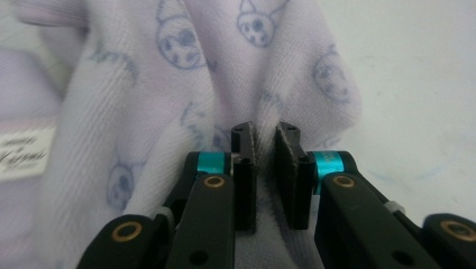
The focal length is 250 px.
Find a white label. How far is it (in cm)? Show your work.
Pixel: (23, 152)
Edges: (24, 132), (30, 176)
Size in pixels = sqrt((30 - 24)**2 + (176 - 132)**2) = 44 px
True size ~ 2.1 cm
Depth = focal length * true size / size in pixels = 250 * 2.1 / 44 = 11.9 cm
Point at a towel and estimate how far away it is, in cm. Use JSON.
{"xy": [168, 72], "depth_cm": 11.8}
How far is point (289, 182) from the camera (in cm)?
8.3
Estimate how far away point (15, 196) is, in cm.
10.2
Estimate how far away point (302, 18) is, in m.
0.124
